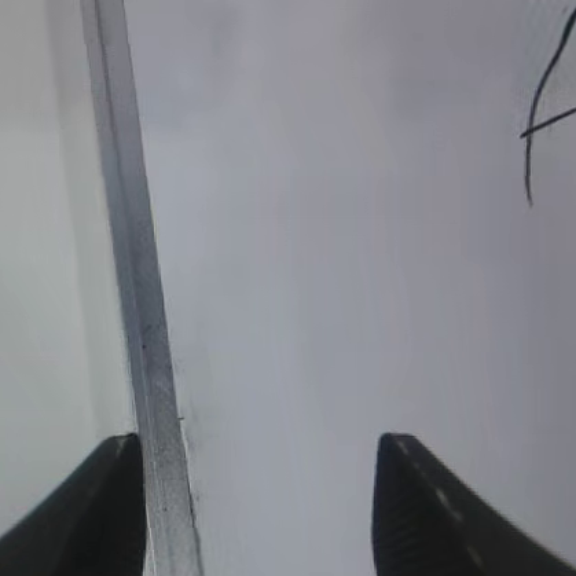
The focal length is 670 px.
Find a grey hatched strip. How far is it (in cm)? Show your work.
Position in the image: (175, 557)
Edge pixels: (125, 332), (165, 327)
Apparent size = √((165 − 125)² + (332 − 327)²) = 40 px
Real size ≈ 1.5 cm
Distance = focal length × real size ÷ apparent size = 670 × 1.5 ÷ 40 = 25.1 cm
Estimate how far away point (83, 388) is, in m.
0.263
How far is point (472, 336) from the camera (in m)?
0.282
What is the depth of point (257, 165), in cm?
27.9
